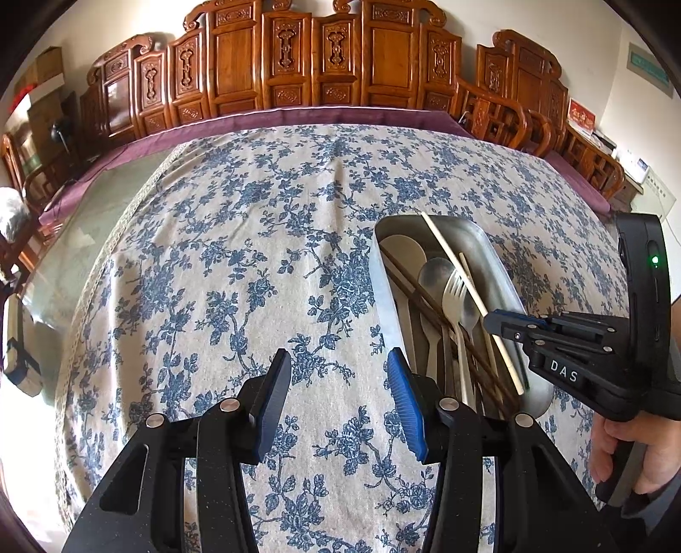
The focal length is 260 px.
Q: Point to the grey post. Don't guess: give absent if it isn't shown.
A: absent
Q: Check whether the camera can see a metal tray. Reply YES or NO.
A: YES.
